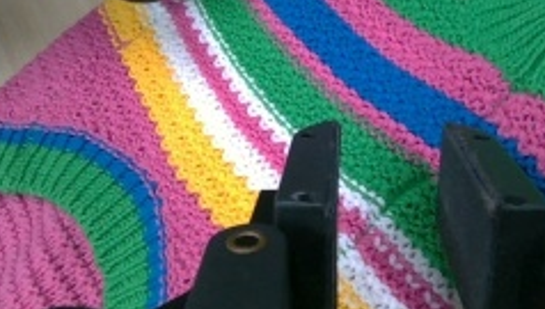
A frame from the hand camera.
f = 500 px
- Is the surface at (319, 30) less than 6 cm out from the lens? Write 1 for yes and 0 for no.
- 0
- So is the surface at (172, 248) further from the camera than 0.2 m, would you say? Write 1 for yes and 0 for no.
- 0
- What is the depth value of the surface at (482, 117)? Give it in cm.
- 11.8 cm
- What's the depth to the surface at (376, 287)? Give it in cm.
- 11.5 cm
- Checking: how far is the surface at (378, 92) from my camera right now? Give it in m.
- 0.133 m
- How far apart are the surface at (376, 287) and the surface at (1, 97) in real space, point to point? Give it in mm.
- 156 mm
